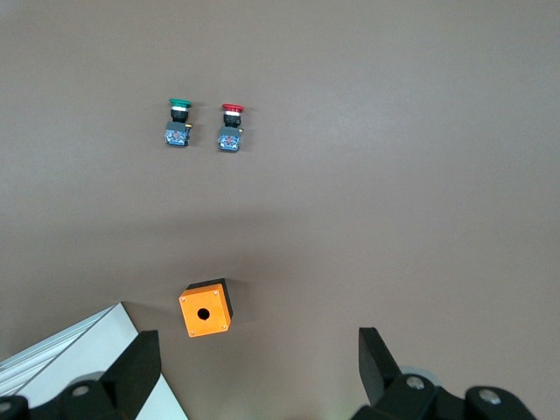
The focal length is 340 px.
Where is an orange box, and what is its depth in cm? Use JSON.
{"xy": [205, 302], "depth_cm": 59.2}
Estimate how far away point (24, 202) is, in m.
0.633
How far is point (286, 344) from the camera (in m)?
0.669
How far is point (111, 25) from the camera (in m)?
0.585
